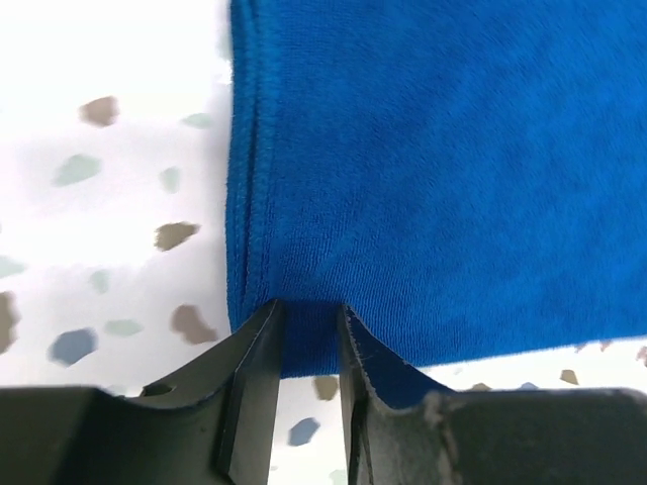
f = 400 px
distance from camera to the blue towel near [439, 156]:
15 centimetres
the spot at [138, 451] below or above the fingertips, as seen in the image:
below
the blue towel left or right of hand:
right
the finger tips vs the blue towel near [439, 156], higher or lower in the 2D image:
lower
